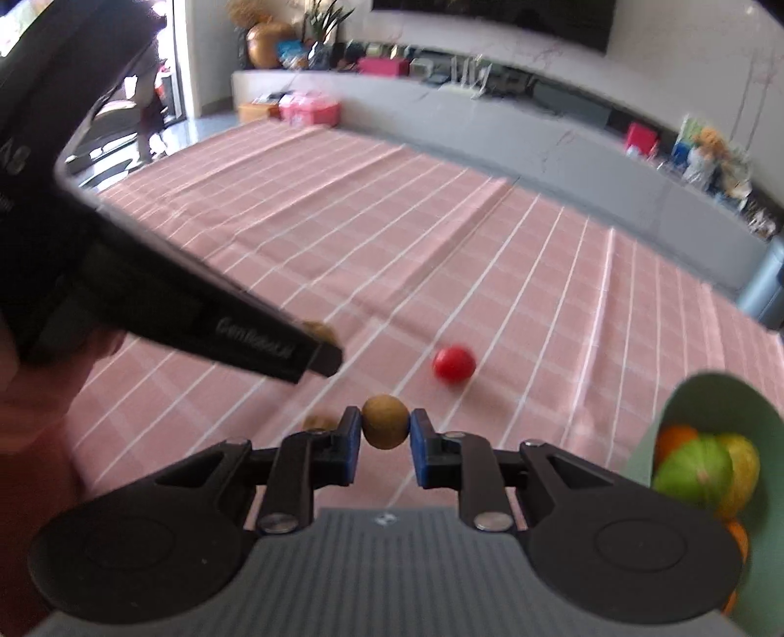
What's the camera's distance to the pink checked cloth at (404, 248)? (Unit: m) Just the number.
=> 0.342
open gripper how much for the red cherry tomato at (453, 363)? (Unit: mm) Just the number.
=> 29
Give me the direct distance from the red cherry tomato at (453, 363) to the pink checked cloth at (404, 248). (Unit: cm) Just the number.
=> 15.0
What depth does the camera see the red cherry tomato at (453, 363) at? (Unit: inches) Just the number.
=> 9.2
